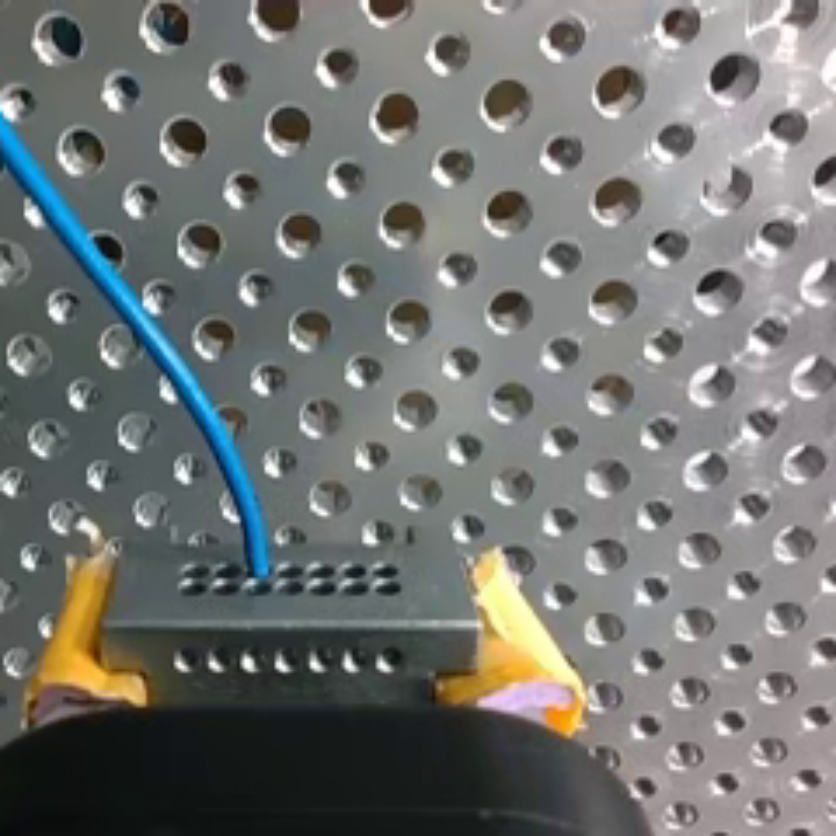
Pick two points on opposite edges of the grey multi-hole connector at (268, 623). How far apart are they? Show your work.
Actual size: about 4.3 cm
Edges: (106, 623), (478, 623)
Apparent size = 478 - 106 = 372 px
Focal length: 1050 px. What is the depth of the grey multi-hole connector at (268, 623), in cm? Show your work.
Depth = focal length * actual size / apparent size = 1050 * 4.3 / 372 = 12.1 cm
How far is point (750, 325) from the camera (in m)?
0.210
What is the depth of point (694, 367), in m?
0.215
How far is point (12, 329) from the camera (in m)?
0.220
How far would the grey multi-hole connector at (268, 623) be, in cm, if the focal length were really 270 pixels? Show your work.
Depth = focal length * actual size / apparent size = 270 * 4.3 / 372 = 3.1 cm
